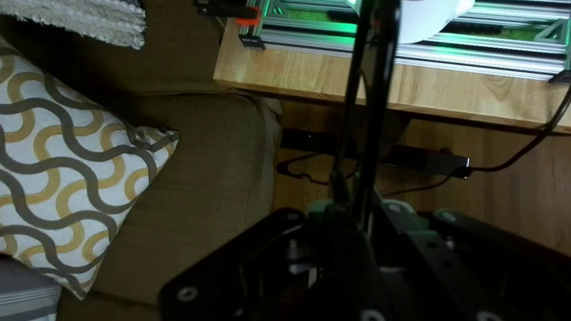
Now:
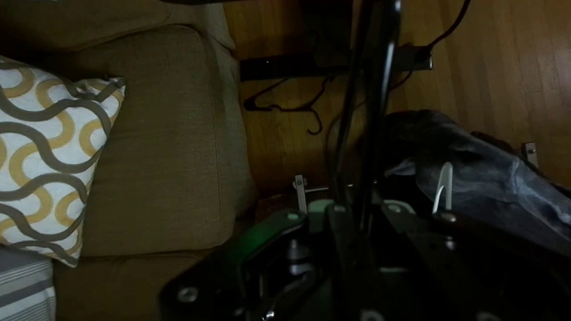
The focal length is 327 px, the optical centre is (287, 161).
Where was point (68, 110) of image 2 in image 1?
[123, 156]
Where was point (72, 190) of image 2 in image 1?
[104, 229]
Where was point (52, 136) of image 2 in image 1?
[103, 177]
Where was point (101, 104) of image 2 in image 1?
[152, 154]
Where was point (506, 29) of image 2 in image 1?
[545, 155]
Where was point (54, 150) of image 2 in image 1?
[100, 189]
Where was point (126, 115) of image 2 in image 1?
[172, 168]
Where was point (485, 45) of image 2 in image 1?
[522, 166]
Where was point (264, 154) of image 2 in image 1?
hidden
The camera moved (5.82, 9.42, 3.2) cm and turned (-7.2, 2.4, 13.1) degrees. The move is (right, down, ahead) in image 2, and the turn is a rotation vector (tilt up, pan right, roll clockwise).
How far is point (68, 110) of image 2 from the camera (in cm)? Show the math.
Same point in image 1: (123, 156)
Lens distortion: small
With the camera's turn undone = (123, 156) rotated by (7.2, -2.4, -13.1) degrees = (104, 154)
Shift in y = 154 - 110 = 44 px
Pixels from centre = 154 - 161 = -7 px
Depth = (focal length · move down - pixels from centre · move ahead) / shift = (327 · 9.42 - (-7) · 3.2) / 44 = (3080.34 - (-22.4)) / 44 = 3102.74 / 44 = 70.5 cm
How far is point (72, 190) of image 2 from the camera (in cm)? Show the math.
Same point in image 1: (104, 229)
Lens distortion: small
With the camera's turn undone = (104, 229) rotated by (7.2, -2.4, -13.1) degrees = (106, 229)
Shift in y = 229 - 190 = 39 px
Pixels from centre = 229 - 161 = 68 px
Depth = (focal length · move down - pixels from centre · move ahead) / shift = (327 · 9.42 - 68 · 3.2) / 39 = (3080.34 - 217.6) / 39 = 2862.74 / 39 = 73.4 cm
